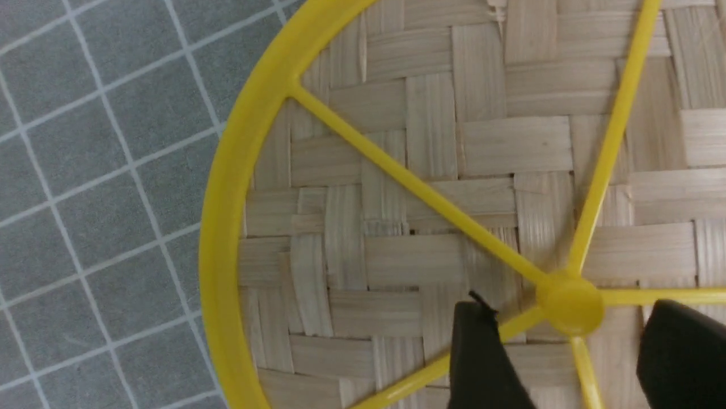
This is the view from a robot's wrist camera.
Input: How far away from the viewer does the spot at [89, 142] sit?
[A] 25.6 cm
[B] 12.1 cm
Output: A
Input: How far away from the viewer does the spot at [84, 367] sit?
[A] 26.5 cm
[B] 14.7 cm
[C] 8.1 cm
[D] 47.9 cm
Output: A
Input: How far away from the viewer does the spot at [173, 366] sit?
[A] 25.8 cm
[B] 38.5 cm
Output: A
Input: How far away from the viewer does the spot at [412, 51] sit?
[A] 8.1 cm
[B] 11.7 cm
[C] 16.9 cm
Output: C
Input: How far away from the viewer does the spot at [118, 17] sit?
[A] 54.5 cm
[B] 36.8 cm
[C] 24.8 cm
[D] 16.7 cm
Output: C
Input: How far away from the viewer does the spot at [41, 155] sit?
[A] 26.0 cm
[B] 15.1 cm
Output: A
